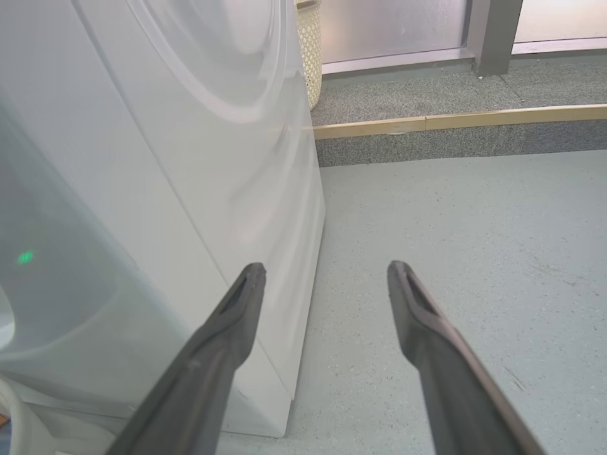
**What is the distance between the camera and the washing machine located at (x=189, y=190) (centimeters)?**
Roughly 20 centimeters

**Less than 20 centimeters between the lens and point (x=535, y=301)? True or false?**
False

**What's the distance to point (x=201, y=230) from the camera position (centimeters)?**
Roughly 21 centimeters

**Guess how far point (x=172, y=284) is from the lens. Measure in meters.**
Roughly 0.19 meters

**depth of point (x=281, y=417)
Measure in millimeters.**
Roughly 373 millimeters

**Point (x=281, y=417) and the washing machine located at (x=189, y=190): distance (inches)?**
Roughly 12 inches

